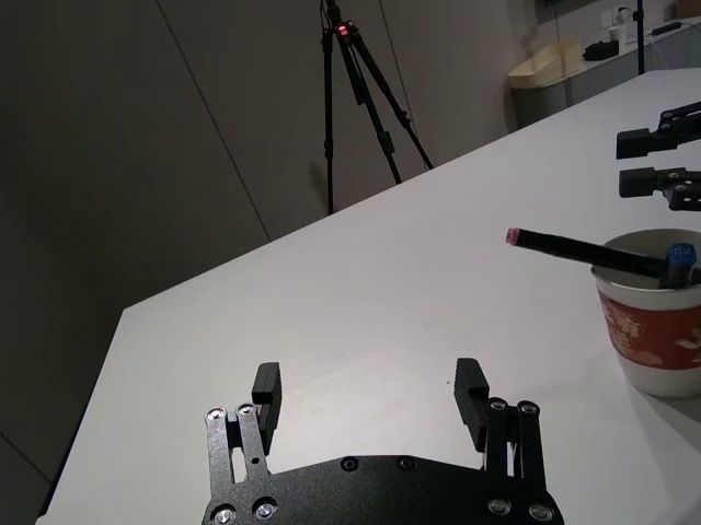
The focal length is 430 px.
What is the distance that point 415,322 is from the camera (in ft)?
1.83

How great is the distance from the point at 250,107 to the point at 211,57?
41.9 cm

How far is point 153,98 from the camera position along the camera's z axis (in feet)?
9.55

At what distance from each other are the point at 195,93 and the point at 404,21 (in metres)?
1.75

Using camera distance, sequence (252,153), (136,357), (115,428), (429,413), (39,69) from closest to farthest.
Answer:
(429,413) → (115,428) → (136,357) → (39,69) → (252,153)

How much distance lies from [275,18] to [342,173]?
1.23 metres

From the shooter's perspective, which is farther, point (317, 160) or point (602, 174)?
point (317, 160)

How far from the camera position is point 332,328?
0.62 m

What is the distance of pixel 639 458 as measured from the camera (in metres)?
0.32

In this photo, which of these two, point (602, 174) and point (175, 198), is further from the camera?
point (175, 198)

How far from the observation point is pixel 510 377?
0.42 m

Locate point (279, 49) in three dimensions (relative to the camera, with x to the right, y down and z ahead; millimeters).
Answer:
(-500, -1574, 3095)

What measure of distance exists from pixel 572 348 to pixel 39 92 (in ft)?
10.78

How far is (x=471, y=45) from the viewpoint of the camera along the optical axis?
378.7cm

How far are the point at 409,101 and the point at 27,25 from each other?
8.957 ft

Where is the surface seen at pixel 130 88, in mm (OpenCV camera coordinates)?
(-1447, -1190, 2831)

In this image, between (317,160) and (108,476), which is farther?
(317,160)

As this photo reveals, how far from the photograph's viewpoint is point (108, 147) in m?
2.93

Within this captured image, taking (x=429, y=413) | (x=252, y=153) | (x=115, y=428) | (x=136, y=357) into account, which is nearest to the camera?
(x=429, y=413)

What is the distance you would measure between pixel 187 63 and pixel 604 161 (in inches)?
114.47

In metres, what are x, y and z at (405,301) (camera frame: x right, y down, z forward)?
(0.080, 0.048, 0.607)

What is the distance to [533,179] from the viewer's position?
2.538 ft

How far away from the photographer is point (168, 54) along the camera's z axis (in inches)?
111.31
